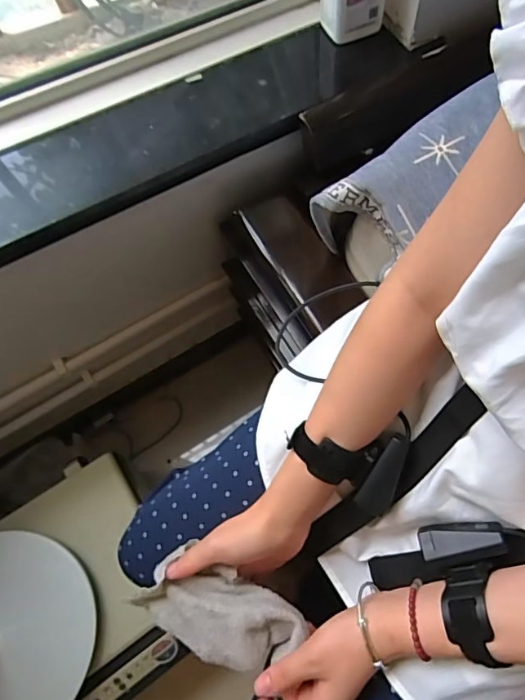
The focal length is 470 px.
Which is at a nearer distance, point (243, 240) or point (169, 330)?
point (243, 240)

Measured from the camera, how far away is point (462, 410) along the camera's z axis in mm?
373

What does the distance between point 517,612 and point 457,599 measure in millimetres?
43

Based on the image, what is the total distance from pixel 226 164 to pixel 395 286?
0.383 metres

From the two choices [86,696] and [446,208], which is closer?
[446,208]

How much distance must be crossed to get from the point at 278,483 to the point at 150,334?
59.2 cm

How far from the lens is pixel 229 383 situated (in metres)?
1.234

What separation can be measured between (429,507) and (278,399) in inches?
7.23

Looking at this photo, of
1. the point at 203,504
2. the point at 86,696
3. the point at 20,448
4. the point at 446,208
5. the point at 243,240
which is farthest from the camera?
the point at 20,448

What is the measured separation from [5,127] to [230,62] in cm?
30.5

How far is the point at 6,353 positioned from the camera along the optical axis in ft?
2.661

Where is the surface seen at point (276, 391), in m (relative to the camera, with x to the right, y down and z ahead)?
(0.019, 0.043, 0.510)

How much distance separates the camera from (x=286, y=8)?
2.126 ft

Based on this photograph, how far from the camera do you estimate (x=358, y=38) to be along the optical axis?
2.075 feet

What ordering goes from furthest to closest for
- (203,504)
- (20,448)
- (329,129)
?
(20,448), (329,129), (203,504)

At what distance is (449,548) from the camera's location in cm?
38.0

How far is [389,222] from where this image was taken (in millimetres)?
435

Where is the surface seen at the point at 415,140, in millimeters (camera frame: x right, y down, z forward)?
(156, -214, 443)

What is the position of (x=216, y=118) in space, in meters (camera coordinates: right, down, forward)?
(-0.057, -0.309, 0.617)

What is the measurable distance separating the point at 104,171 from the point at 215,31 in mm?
262

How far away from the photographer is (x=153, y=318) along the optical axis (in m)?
0.915

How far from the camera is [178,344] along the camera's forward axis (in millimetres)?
1048

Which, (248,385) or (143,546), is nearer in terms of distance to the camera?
(143,546)
